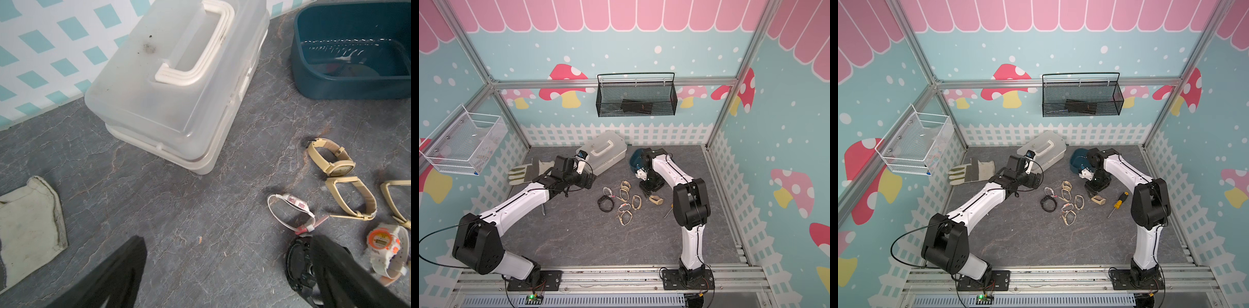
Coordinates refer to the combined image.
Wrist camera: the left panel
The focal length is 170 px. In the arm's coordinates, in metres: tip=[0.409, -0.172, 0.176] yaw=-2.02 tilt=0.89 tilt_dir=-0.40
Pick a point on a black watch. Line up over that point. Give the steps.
Black watch: pixel (300, 263)
Spot straight below the gripper: (232, 237)
Gap right in the image: about 0.078 m
Gap up in the image: about -0.026 m
Image right, in the arm's axes = (cos(yaw), sin(yaw)) = (cos(-2.02), sin(-2.02)) = (-0.434, -0.901)
Image up, in the arm's axes = (-sin(yaw), cos(yaw)) = (0.901, -0.434)
Move = gap right * image right + gap up * image up = 0.078 * (-0.434, -0.901) + (-0.026) * (0.901, -0.434) = (-0.057, -0.059) m
Target = tip + move = (0.409, -0.172) + (-0.057, -0.059) = (0.352, -0.231) m
Length of the move = sqrt((-0.057)^2 + (-0.059)^2) = 0.082 m
Already lined up (within 0.02 m)? 0.082 >= 0.02, so no
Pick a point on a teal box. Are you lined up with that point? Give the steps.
Teal box: pixel (349, 85)
Spot straight below the gripper: (232, 237)
Gap right in the image: about 0.185 m
Gap up in the image: about 0.197 m
Image right, in the arm's axes = (cos(yaw), sin(yaw)) = (cos(-2.02), sin(-2.02)) = (-0.434, -0.901)
Image up, in the arm's axes = (-sin(yaw), cos(yaw)) = (0.901, -0.434)
Move = gap right * image right + gap up * image up = 0.185 * (-0.434, -0.901) + 0.197 * (0.901, -0.434) = (0.097, -0.252) m
Target = tip + move = (0.409, -0.172) + (0.097, -0.252) = (0.506, -0.424) m
Length of the move = sqrt(0.097^2 + (-0.252)^2) = 0.270 m
Lined up (within 0.02 m)? 0.270 >= 0.02, so no
